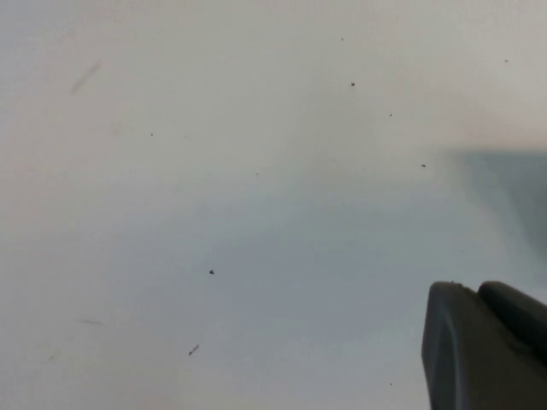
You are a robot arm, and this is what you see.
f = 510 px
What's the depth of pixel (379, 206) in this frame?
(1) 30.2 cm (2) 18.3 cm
1
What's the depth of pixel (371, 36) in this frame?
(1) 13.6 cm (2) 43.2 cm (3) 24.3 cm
2
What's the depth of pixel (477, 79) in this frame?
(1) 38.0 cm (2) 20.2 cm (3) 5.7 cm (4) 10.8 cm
1
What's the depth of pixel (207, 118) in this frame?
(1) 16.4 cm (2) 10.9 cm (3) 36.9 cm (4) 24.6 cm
3
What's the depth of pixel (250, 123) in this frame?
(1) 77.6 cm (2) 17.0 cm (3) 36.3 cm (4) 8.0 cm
3
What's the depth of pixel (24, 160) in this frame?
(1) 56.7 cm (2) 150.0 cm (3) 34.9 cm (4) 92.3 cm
3
